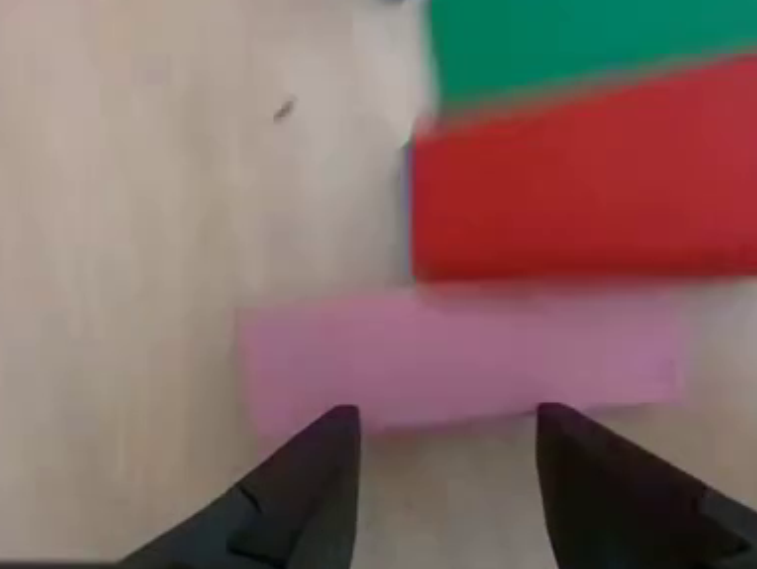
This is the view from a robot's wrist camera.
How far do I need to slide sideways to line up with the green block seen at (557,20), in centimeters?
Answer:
Right by 2 cm.
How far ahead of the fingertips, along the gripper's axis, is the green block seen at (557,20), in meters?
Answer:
0.03 m.
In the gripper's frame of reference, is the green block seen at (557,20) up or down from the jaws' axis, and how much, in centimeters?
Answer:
Up by 7 cm.
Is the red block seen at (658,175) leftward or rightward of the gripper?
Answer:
Right.
